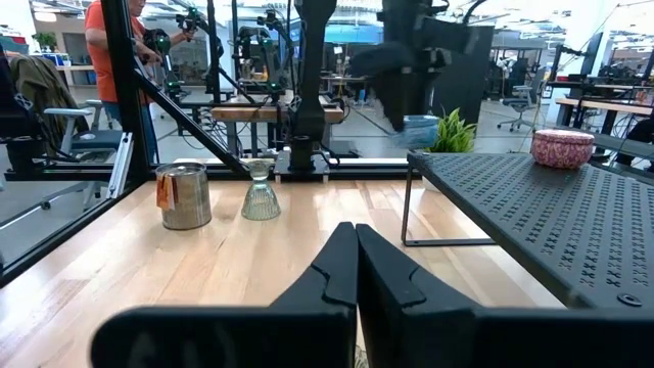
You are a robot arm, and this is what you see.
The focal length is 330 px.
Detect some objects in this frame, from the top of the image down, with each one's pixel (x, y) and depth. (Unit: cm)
1. green potted plant: [46, 40], 370.6 cm
2. dark green jacket: [37, 78], 212.7 cm
3. gray office chair: [523, 102], 426.7 cm
4. wooden workbench: [223, 113], 183.4 cm
5. wooden workbench: [565, 114], 351.0 cm
6. green potted plant: [454, 135], 66.0 cm
7. gray office chair: [94, 140], 209.8 cm
8. red patterned bowl: [554, 148], 39.8 cm
9. clear ribbed glass vase: [261, 203], 57.5 cm
10. silver metal can: [191, 208], 52.0 cm
11. black perforated metal rack: [586, 233], 24.0 cm
12. wooden workbench: [50, 315], 34.1 cm

